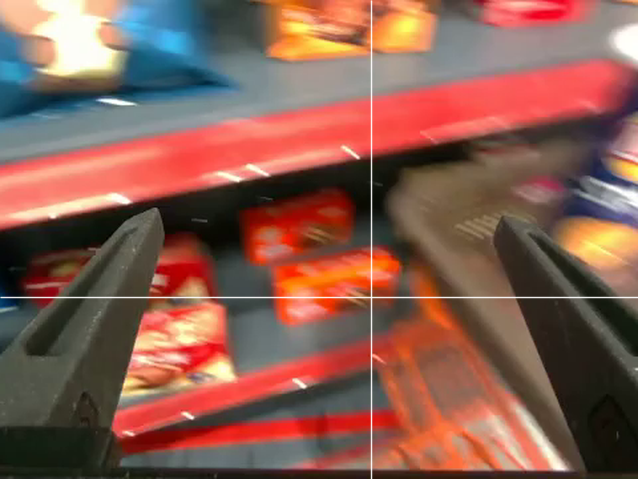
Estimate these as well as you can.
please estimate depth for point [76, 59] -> 11.9 inches
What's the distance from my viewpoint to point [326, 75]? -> 14.2 inches
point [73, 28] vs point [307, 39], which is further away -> Point [307, 39]
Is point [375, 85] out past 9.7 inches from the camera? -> Yes
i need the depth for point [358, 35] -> 15.0 inches
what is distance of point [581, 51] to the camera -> 16.0 inches
